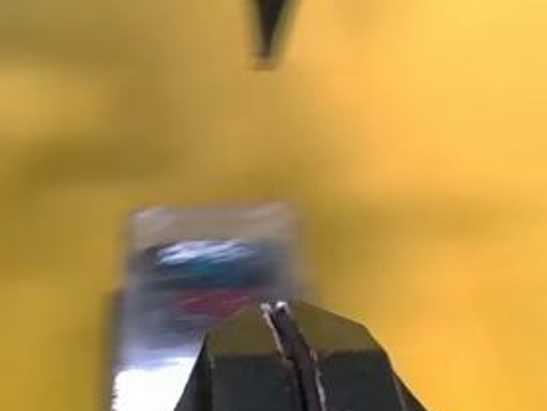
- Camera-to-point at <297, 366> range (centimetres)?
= 7.3
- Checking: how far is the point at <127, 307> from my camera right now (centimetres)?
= 16.1
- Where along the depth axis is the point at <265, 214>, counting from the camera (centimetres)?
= 17.9
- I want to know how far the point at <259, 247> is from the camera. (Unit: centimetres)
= 17.2
